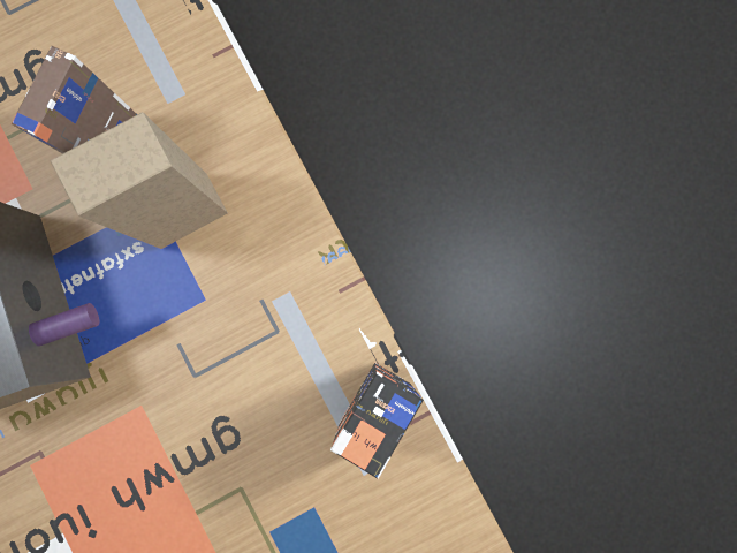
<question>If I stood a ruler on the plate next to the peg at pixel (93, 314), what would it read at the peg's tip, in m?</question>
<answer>approx. 0.037 m</answer>
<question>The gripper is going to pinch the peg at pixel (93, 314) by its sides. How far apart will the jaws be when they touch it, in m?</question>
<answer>approx. 0.015 m</answer>
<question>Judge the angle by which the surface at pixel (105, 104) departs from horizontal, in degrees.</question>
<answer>approx. 90 deg</answer>
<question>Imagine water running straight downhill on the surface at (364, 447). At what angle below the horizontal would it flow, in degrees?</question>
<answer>approx. 0 deg</answer>
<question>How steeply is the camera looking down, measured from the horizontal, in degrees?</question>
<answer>approx. 85 deg</answer>
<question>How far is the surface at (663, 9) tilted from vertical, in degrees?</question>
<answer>approx. 90 deg</answer>
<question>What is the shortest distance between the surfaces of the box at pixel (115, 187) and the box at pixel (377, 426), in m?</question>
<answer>approx. 0.147 m</answer>
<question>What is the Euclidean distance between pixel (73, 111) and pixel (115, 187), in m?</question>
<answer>approx. 0.076 m</answer>
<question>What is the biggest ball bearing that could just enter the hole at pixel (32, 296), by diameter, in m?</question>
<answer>approx. 0.020 m</answer>
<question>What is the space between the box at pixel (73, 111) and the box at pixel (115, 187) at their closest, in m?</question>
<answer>approx. 0.024 m</answer>
